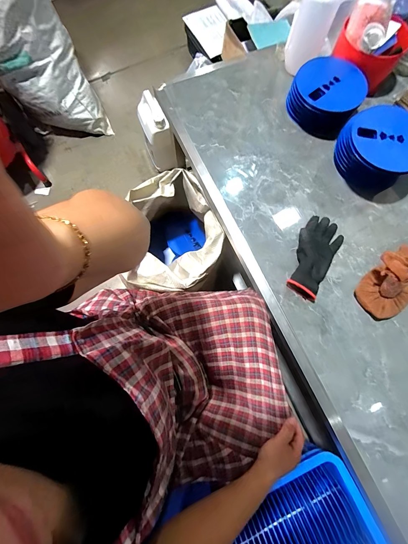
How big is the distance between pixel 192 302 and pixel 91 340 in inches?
11.30

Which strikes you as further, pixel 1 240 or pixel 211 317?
pixel 211 317

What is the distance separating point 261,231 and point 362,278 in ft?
0.830

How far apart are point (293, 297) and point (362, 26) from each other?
0.693 m

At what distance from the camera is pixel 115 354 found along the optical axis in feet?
0.907

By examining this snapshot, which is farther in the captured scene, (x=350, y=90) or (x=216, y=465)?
(x=350, y=90)

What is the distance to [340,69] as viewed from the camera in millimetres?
624

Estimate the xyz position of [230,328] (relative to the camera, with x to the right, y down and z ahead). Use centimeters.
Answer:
(5.5, 11.8, 52.1)

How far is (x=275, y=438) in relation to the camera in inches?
18.35

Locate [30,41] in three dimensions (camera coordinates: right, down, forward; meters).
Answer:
(-0.630, -0.836, 0.904)

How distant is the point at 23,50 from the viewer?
896mm

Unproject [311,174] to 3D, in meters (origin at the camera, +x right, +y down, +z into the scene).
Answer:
(0.282, -0.255, 0.653)

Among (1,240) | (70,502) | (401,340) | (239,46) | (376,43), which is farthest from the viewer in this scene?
(239,46)

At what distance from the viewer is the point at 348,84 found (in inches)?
24.07

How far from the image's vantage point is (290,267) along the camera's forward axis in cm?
57.8

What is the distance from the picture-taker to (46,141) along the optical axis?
1228 mm

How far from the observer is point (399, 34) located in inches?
25.67

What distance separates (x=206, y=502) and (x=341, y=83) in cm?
93.2

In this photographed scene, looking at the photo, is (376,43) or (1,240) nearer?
(1,240)

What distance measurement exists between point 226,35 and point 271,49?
423mm

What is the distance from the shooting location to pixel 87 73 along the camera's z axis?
1.275 m

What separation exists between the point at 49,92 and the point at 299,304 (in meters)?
1.265

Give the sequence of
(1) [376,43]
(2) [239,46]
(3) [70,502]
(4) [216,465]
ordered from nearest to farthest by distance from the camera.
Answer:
(3) [70,502] < (4) [216,465] < (1) [376,43] < (2) [239,46]
